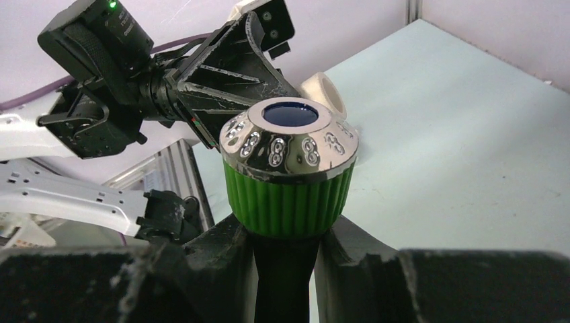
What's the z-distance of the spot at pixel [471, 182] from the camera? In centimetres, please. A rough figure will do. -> Roughly 49 centimetres.
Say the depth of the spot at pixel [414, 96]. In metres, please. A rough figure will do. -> It's about 0.63 metres away.
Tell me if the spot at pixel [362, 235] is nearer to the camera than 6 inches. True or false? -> True.
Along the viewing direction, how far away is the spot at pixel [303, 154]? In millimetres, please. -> I'd say 71 millimetres.
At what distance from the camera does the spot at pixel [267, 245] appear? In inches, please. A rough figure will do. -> I'd say 3 inches.
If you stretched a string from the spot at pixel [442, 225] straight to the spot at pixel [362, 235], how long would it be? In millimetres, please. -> Roughly 447 millimetres.
